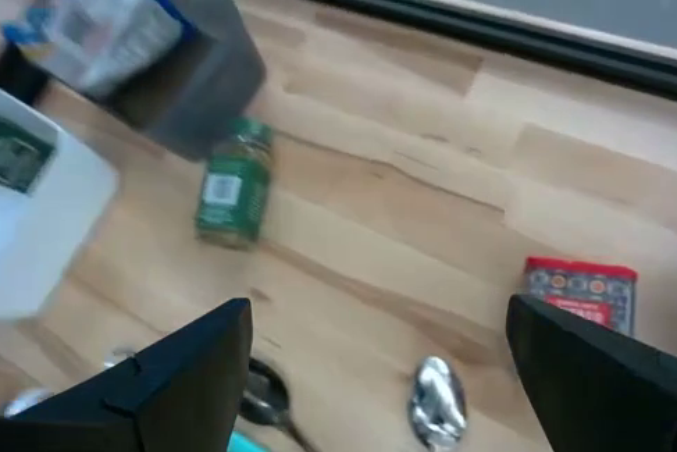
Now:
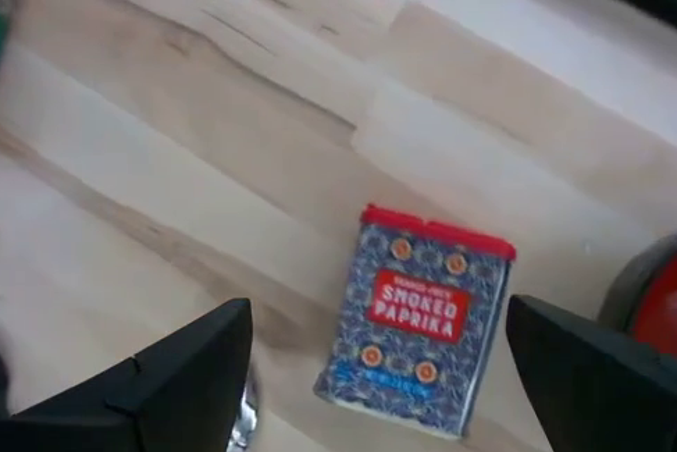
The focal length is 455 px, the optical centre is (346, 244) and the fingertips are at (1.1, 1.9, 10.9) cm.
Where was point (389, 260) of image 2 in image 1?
[551, 289]
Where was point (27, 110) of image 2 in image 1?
[285, 227]
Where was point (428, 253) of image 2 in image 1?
[577, 282]
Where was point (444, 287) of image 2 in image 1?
[591, 302]
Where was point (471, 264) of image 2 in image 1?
[608, 286]
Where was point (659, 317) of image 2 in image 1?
out of view
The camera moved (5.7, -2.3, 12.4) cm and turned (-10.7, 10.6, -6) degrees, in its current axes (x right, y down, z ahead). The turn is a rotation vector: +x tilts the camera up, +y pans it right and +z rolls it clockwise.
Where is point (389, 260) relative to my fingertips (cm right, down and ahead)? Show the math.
In image 1: (551, 289)
Lens distortion: small
Corrected for the turn = (551, 289) rotated by (10.7, -10.6, 6) degrees = (455, 219)
Shift in x = 455 - 389 = 66 px
Pixels from centre = 455 - 346 = 109 px
Depth = (focal length · move right - pixels from centre · move ahead) / shift = (455 · 5.7 - 109 · 12.4) / 66 = (2593.5 - 1351.6) / 66 = 1241.9 / 66 = 18.8 cm
Right of the camera = (x - centre x) · depth / focal length = (389 - 346) · 18.8 / 455 = 1.8 cm
Down from the camera = (y - centre y) · depth / focal length = (260 - 244) · 18.8 / 455 = 0.7 cm
Offset = (right, down, depth) - fingertips = (1.8, 0.7, 18.8) - (1.1, 1.9, 10.9) = (0.7, -1.2, 7.9) cm
Would the fingertips close on that exact spot? no
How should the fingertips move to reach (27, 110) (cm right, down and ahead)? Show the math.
In image 1: (285, 227)
Lens distortion: small
Corrected for the turn = (285, 227) rotated by (10.7, -10.6, 6) degrees = (200, 126)
Shift in x = 200 - 27 = 173 px
Pixels from centre = 200 - 346 = -146 px
Depth = (focal length · move right - pixels from centre · move ahead) / shift = (455 · 5.7 - (-146) · 12.4) / 173 = (2593.5 - (-1810.4)) / 173 = 4403.9 / 173 = 25.5 cm
Right of the camera ≈ -18.2 cm
Down from the camera ≈ -7.6 cm
Offset = (right, down, depth) - fingertips = (-18.2, -7.6, 25.5) - (1.1, 1.9, 10.9) = (-19.3, -9.5, 14.6) cm
Would the fingertips close on that exact spot? no
